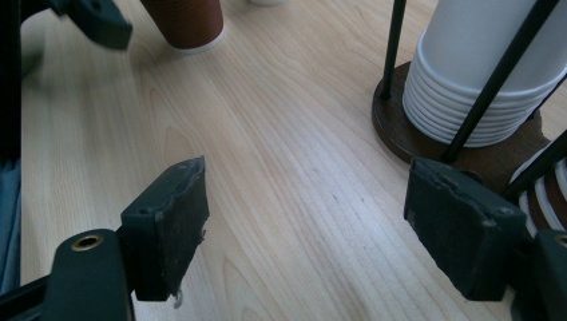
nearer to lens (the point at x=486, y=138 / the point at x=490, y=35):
the point at x=490, y=35
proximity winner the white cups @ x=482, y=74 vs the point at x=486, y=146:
the white cups @ x=482, y=74
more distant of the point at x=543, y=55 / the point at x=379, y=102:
the point at x=379, y=102
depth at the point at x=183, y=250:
79 millimeters
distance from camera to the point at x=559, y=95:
212 millimeters
